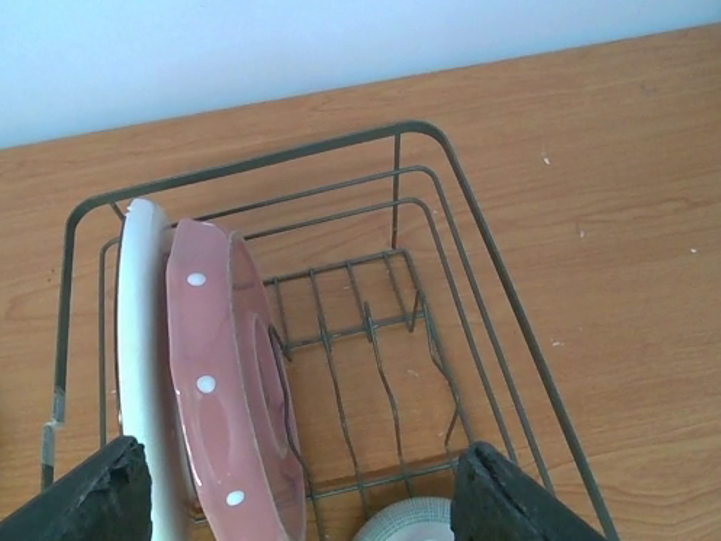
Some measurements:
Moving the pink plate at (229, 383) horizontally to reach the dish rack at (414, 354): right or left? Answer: right
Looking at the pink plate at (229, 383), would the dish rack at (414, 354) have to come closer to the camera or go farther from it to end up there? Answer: closer
